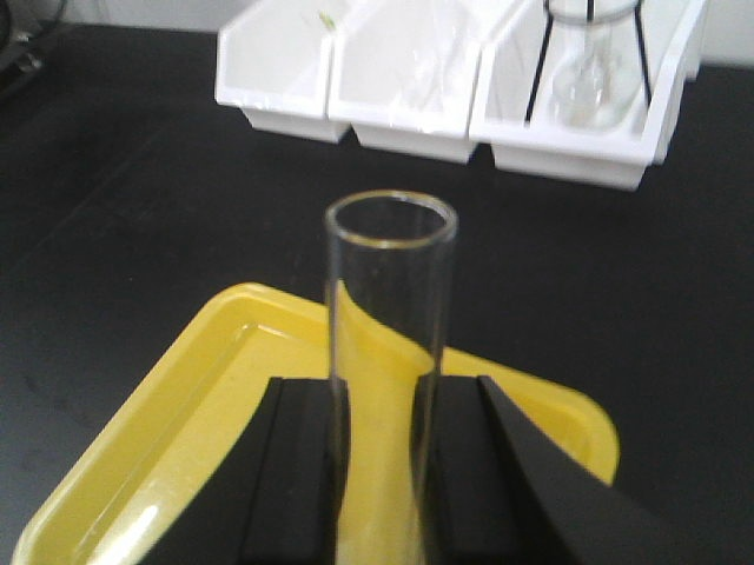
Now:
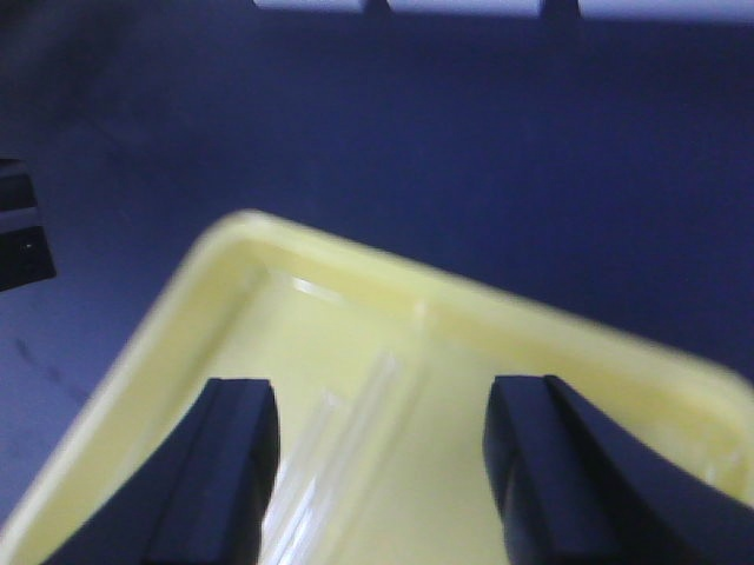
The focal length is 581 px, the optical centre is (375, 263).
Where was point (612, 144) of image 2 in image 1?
[512, 251]
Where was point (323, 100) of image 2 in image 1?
[304, 202]
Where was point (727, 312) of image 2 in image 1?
[580, 364]
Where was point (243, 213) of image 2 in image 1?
[235, 282]
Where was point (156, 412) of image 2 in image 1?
[160, 431]
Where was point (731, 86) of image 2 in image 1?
[589, 220]
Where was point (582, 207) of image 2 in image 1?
[491, 292]
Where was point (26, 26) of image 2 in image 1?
[33, 114]
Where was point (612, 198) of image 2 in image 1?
[511, 287]
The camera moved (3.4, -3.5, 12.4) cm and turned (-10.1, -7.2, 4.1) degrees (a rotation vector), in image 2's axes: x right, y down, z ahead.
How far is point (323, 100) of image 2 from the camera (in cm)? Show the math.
Match in image 1: (304, 202)
Lens distortion: small
With the camera's turn undone = (304, 202) rotated by (10.1, 7.2, -4.1) degrees = (368, 99)
Shift in x = 368 - 323 = 45 px
Pixels from centre = 368 - 375 = -7 px
Depth = (focal length × move right - pixels from centre × move ahead) / shift = (581 × 3.4 - (-7) × 12.4) / 45 = (1975.4 - (-86.8)) / 45 = 2062.2 / 45 = 45.8 cm
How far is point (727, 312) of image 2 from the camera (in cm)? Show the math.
Match in image 1: (580, 364)
Lens distortion: small
With the camera's turn undone = (580, 364) rotated by (10.1, 7.2, -4.1) degrees = (667, 245)
Shift in y = 245 - 312 = -67 px
Pixels from centre = 245 - 263 = -18 px
Depth = (focal length × move down - pixels from centre × move ahead) / shift = (581 × (-3.5) - (-18) × 12.4) / (-67) = (-2033.5 - (-223.2)) / (-67) = -1810.3 / (-67) = 27.0 cm
